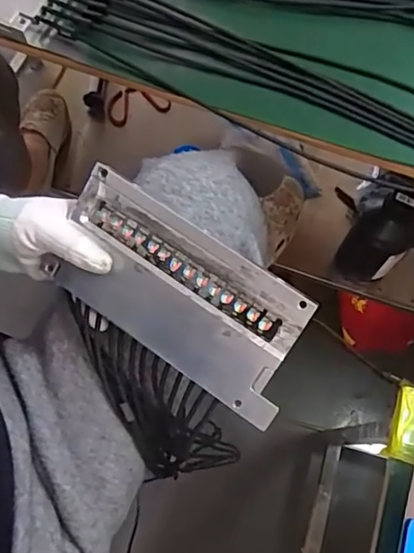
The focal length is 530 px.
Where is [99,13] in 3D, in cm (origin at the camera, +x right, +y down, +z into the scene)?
(-9.9, -24.3, 49.6)

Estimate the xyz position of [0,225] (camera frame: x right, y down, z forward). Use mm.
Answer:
(-159, -39, 418)

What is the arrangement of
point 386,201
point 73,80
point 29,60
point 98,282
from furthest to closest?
point 29,60 → point 73,80 → point 386,201 → point 98,282

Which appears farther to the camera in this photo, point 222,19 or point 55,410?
point 222,19

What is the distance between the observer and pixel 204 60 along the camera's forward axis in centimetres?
48.9

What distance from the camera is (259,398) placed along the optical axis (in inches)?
15.31

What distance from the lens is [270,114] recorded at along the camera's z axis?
47.1 cm

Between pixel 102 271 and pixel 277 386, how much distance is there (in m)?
0.839

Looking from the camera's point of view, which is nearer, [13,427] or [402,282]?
[13,427]

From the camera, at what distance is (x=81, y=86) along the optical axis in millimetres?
968

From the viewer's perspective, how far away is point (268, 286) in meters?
0.385

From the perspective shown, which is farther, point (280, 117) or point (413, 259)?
point (413, 259)

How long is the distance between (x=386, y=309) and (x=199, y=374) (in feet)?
2.704

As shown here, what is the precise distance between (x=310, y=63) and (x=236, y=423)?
0.849 meters

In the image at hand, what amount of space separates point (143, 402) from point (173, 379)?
32 millimetres

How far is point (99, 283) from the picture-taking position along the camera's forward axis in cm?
42.3

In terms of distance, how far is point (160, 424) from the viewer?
47.6 cm

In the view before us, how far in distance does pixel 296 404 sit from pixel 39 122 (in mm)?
763

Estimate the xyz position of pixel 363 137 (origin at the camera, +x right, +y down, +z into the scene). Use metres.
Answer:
(0.139, -0.123, 0.463)

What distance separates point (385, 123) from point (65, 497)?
1.382 ft

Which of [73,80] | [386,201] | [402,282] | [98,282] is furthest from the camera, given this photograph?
[73,80]

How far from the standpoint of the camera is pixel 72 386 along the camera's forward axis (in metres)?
0.451

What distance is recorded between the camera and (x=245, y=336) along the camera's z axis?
390 millimetres
